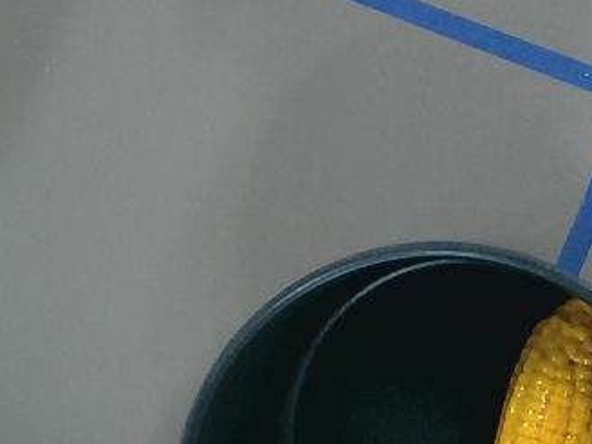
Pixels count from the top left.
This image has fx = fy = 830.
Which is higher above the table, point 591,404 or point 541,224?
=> Point 591,404
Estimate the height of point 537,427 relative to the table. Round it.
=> About 3cm
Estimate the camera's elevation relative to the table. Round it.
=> About 34cm
